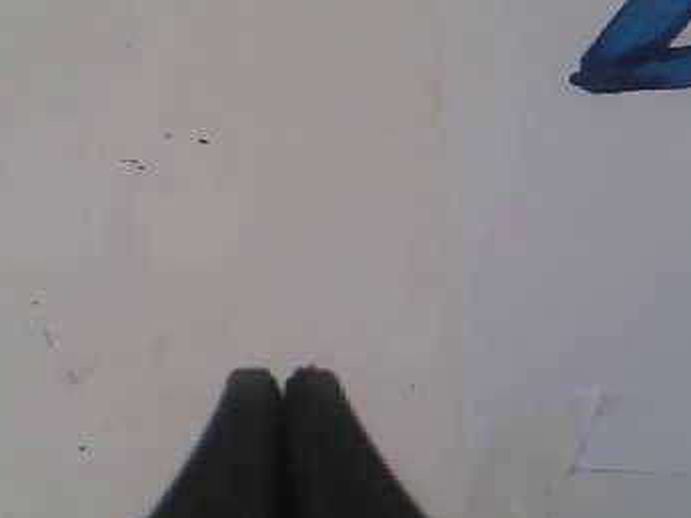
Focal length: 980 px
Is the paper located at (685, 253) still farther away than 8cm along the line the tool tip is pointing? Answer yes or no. yes
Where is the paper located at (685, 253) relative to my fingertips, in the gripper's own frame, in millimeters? right: 118mm, down: 47mm, forward: 157mm
